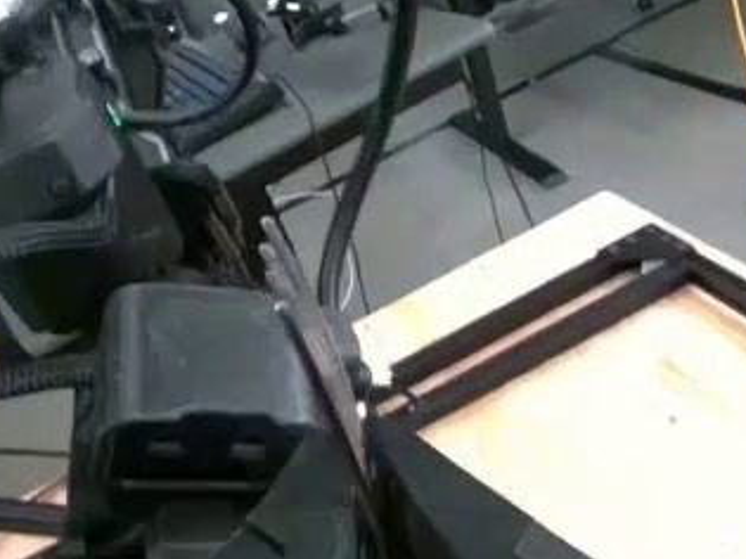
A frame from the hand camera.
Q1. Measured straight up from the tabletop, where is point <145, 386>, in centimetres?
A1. 39.4

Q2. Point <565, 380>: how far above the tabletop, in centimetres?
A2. 0.0

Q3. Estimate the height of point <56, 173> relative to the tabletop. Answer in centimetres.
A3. 42.2

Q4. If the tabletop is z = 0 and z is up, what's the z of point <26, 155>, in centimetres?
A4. 43.0

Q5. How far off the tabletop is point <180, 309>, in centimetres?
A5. 39.7

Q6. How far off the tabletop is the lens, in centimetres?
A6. 47.7

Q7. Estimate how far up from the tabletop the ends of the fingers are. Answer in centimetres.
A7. 40.0

